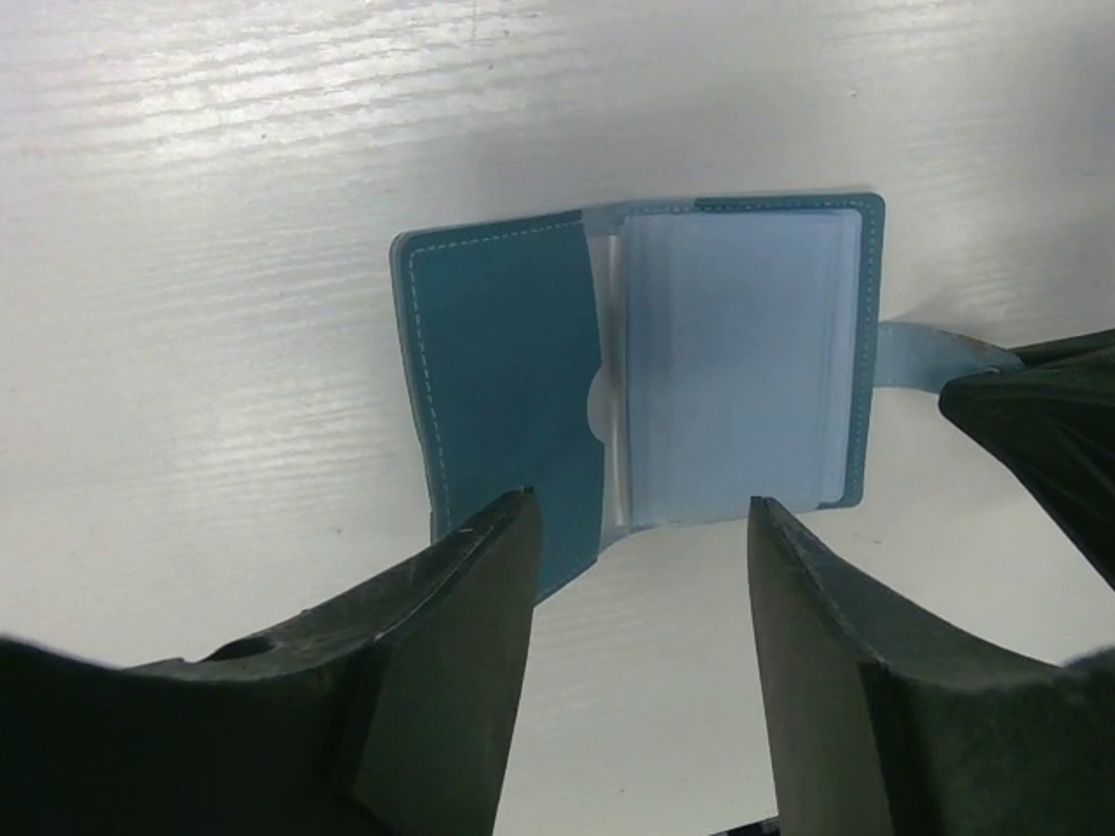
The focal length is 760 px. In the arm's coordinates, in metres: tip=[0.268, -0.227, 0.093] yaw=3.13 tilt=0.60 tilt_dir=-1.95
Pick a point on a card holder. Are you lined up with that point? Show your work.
Card holder: at (640, 335)
Spot straight below the gripper: (596, 405)
Offset right in the image: about 0.015 m
Offset up in the image: about 0.017 m
Image right, in the arm's axes = (cos(yaw), sin(yaw)) = (cos(3.13), sin(3.13)) = (-1.000, 0.012)
Image up, in the arm's axes = (-sin(yaw), cos(yaw)) = (-0.012, -1.000)
Move = offset right * image right + offset up * image up = 0.015 * (-1.000, 0.012) + 0.017 * (-0.012, -1.000) = (-0.015, -0.017) m
Goal = tip + move = (0.268, -0.227) + (-0.015, -0.017) = (0.253, -0.244) m
Length of the move = sqrt((-0.015)^2 + (-0.017)^2) = 0.023 m
Lined up (within 0.02 m)? 0.023 >= 0.02, so no
